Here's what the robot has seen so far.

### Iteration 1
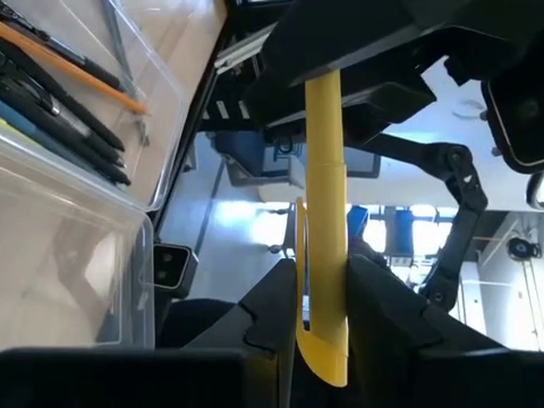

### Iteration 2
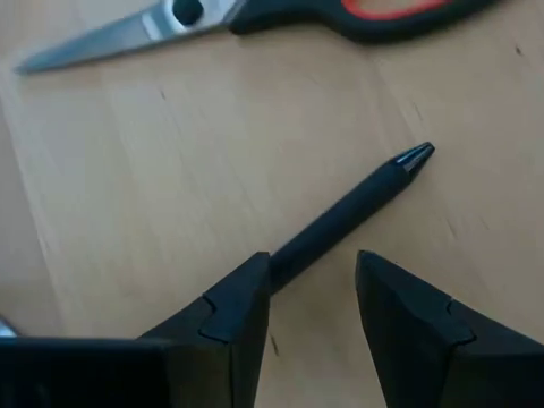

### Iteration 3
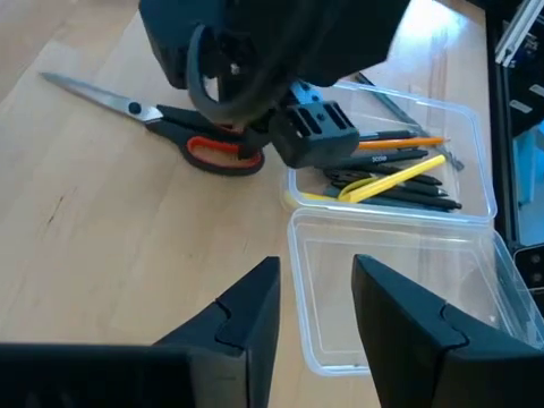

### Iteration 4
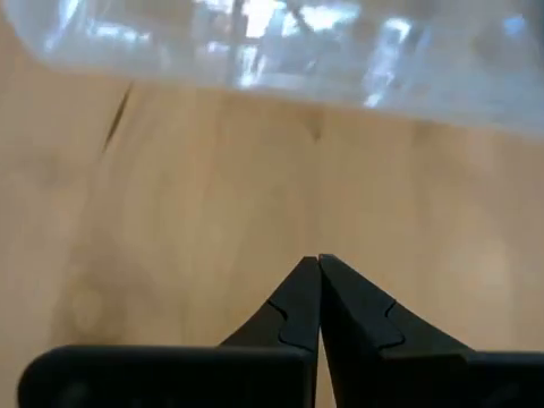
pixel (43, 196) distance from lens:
14 centimetres.
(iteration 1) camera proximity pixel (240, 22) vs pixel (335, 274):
Pixel (335, 274).
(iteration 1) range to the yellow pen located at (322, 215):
10 centimetres.
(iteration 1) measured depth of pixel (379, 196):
399 centimetres.
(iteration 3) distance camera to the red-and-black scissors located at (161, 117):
31 centimetres.
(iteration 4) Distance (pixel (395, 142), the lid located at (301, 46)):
7 centimetres.
